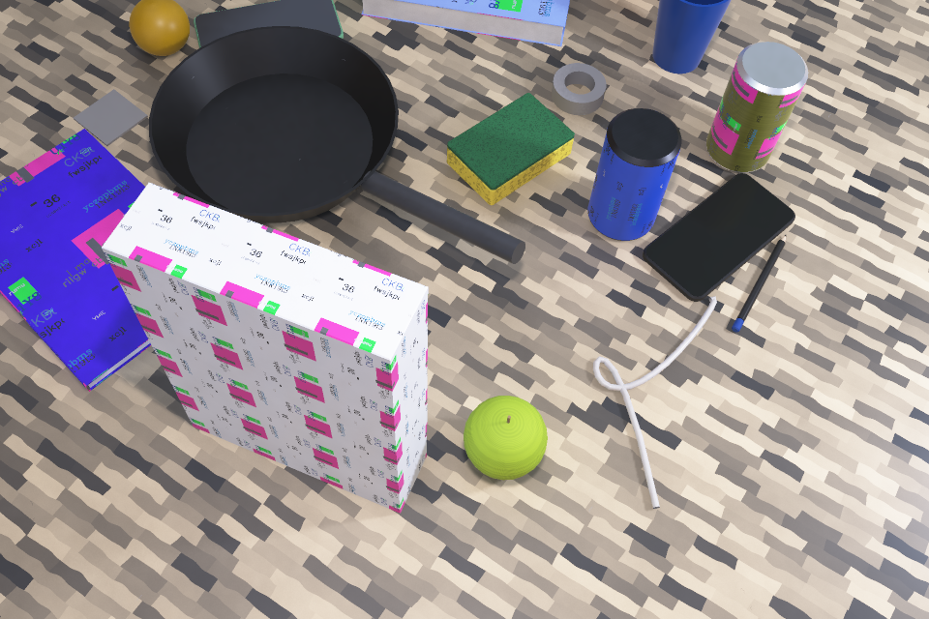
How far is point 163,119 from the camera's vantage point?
957 mm

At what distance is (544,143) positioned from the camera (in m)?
0.96

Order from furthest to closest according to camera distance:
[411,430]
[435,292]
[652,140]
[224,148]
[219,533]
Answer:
[224,148], [435,292], [652,140], [219,533], [411,430]

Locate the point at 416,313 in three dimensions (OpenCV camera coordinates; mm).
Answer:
(-29, 3, 586)

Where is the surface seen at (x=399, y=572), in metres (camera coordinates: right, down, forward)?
(-0.052, 0.209, 0.779)

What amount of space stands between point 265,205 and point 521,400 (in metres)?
0.33

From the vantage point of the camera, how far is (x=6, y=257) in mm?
898

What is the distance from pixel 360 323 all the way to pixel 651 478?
0.35 m

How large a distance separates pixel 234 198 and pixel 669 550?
517 mm

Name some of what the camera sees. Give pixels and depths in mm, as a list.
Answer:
- ball [160,26]: 996 mm
- pen [759,284]: 917 mm

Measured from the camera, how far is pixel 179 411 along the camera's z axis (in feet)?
2.76

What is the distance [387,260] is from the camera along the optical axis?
3.034ft

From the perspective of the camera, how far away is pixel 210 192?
952mm

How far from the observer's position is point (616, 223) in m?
0.92

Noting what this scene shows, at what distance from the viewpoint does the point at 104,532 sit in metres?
0.79

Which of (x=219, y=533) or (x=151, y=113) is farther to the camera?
(x=151, y=113)

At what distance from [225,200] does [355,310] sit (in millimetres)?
419
